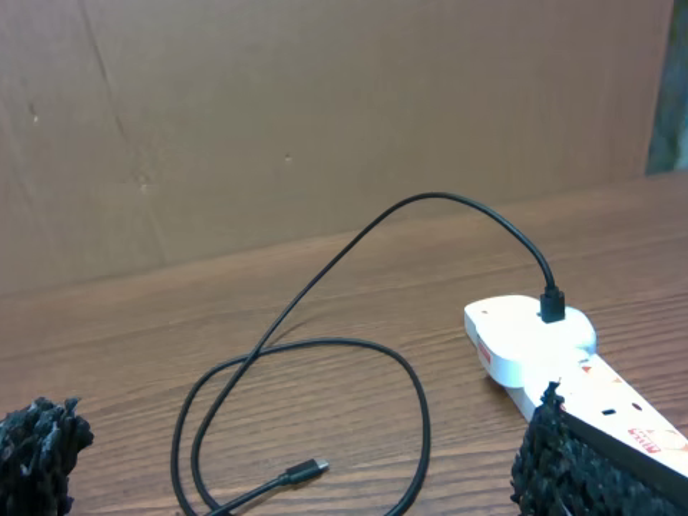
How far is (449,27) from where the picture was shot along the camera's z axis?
55.2 centimetres

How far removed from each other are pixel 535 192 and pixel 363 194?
0.774ft

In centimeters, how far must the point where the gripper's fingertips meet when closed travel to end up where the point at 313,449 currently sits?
24.4

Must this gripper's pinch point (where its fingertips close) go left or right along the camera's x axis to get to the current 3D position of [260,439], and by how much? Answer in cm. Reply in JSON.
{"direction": "left", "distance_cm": 5.2}

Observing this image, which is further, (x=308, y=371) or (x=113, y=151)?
(x=113, y=151)

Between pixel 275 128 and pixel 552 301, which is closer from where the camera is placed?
pixel 552 301

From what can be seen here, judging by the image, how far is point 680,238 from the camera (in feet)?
1.648

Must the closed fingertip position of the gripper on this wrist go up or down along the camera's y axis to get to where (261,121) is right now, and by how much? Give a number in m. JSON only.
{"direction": "up", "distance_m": 0.204}

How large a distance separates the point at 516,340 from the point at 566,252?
23.7cm

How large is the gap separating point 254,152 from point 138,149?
0.146m

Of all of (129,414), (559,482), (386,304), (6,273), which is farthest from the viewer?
(6,273)

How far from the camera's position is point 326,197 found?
61.9 cm

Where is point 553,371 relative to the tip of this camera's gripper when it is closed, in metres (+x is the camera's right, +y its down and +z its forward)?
(0.140, 0.037, 0.210)

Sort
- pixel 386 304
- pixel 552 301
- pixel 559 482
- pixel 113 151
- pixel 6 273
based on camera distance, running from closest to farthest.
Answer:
pixel 559 482
pixel 552 301
pixel 386 304
pixel 113 151
pixel 6 273

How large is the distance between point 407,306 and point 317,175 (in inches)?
9.19

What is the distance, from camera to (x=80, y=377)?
1.386 ft

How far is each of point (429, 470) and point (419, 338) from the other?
0.134m

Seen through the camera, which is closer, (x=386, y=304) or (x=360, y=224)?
(x=386, y=304)

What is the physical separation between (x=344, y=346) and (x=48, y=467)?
0.342 meters

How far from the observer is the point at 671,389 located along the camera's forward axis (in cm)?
32.8

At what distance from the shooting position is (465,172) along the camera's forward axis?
0.630 meters

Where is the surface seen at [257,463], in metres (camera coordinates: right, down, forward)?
(-0.059, 0.140, 0.312)

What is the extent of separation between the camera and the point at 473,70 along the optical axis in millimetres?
576

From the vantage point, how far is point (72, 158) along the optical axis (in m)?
0.555

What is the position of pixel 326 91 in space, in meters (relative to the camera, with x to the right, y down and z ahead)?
(-0.023, -0.203, 0.562)

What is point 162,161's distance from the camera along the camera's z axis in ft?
1.875

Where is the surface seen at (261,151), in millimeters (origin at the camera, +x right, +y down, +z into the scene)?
(-105, -136, 583)
